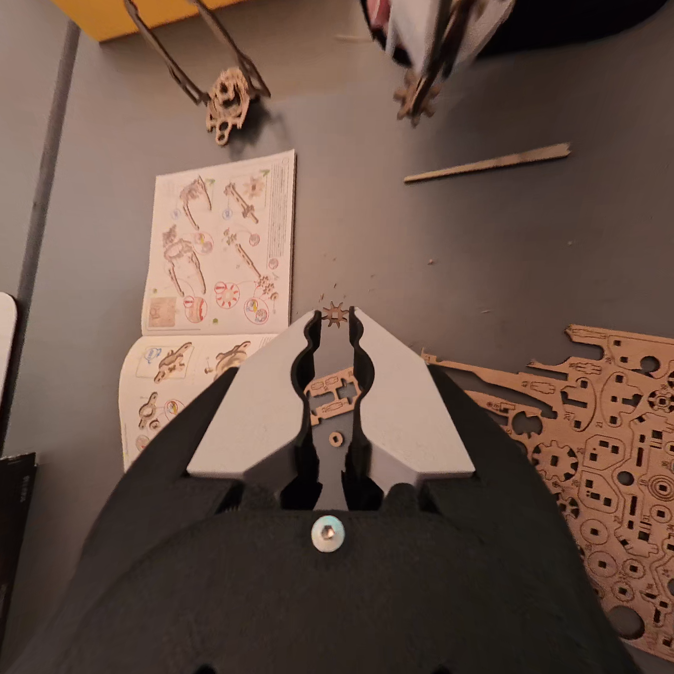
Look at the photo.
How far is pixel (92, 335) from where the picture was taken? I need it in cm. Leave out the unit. 27.0
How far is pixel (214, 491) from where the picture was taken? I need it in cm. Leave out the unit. 6.1
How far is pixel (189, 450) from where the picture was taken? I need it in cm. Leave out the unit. 6.9
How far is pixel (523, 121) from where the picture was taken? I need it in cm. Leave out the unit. 19.6
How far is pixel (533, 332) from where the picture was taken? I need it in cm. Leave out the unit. 18.0
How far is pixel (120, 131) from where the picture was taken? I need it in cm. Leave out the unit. 29.2
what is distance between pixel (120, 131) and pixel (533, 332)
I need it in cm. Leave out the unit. 42.2
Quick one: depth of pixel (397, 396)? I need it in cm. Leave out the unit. 8.3
